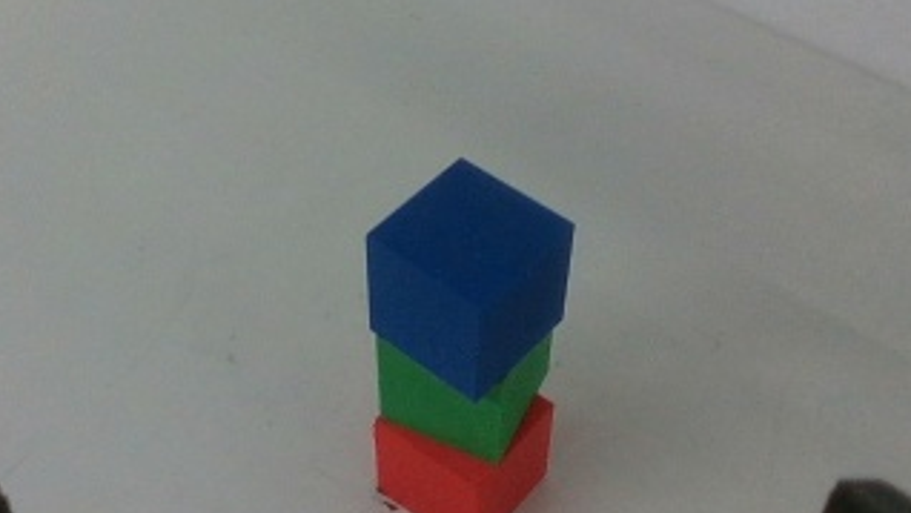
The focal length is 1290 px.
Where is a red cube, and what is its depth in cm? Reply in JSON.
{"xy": [462, 491], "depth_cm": 48.5}
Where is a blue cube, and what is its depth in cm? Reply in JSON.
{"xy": [474, 247], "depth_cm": 41.6}
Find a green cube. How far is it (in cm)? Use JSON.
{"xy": [468, 422], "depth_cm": 46.4}
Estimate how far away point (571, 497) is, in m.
0.531
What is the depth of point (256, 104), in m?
0.685
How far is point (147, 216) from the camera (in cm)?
63.8
